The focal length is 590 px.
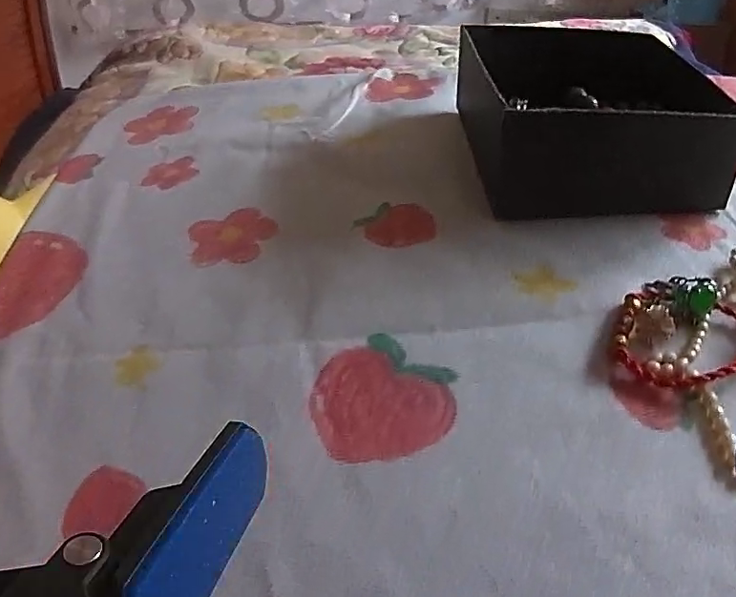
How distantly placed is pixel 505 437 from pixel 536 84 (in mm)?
240

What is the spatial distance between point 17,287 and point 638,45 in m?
0.381

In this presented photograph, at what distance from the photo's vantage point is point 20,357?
8.61 inches

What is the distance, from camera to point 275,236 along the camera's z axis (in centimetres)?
26.8

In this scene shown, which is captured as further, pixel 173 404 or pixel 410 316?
pixel 410 316

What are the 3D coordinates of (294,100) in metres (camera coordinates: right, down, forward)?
(-0.054, -0.131, 0.381)

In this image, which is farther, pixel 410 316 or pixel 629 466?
pixel 410 316

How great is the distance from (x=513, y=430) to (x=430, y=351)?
44 millimetres

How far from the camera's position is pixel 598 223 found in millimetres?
262

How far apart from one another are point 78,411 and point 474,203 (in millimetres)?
200

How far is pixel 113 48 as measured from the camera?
1939mm

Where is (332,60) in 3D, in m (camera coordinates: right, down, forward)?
(-0.091, -0.500, 1.181)

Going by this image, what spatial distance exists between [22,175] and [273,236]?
763 mm

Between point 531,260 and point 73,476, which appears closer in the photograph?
point 73,476

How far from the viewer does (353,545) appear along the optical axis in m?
0.158

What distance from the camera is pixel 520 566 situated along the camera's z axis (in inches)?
5.81

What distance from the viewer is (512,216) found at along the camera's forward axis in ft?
0.863

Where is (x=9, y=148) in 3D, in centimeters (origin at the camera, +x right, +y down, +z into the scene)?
(-69.4, -25.7, 93.3)

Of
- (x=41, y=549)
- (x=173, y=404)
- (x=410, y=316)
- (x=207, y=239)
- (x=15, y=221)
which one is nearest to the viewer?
(x=41, y=549)

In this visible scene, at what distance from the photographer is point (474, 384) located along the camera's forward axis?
197 mm

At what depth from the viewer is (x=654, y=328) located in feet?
0.666

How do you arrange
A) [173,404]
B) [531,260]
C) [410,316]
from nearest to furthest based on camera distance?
[173,404] < [410,316] < [531,260]

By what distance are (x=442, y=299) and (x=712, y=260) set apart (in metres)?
0.128
